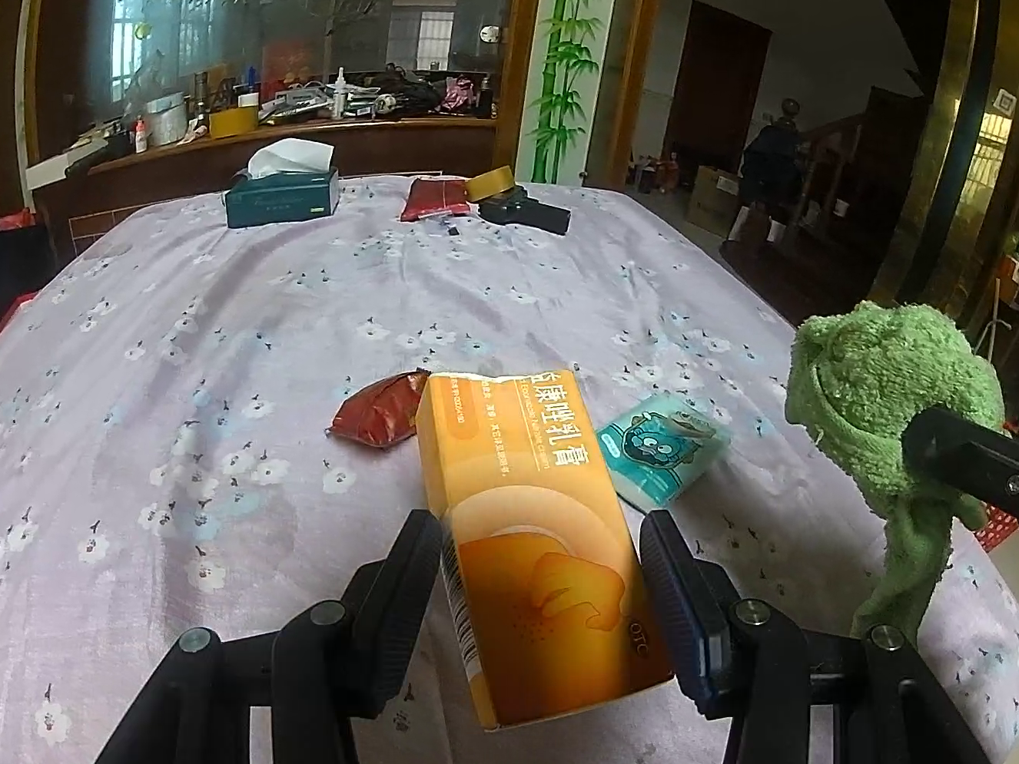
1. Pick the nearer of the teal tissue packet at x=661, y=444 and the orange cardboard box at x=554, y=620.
the orange cardboard box
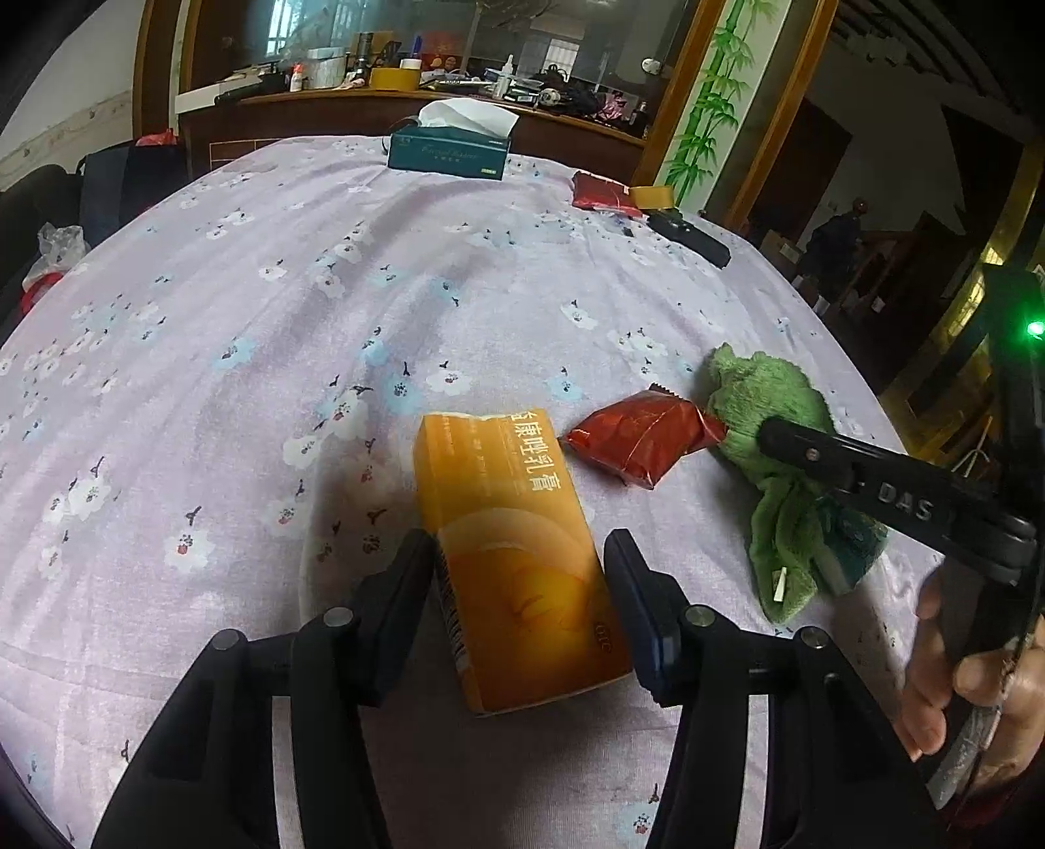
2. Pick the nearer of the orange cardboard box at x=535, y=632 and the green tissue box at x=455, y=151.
the orange cardboard box
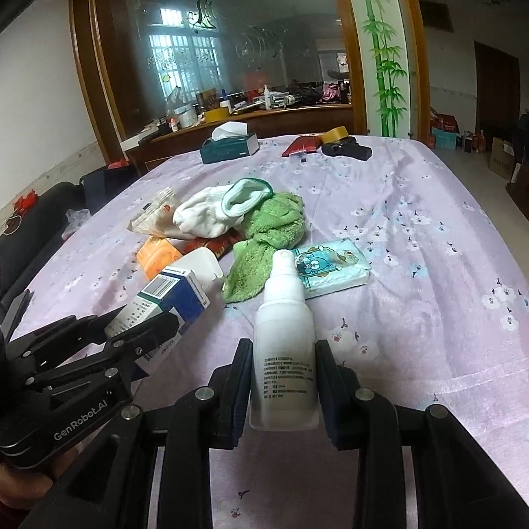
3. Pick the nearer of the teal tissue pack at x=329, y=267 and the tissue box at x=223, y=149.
the teal tissue pack
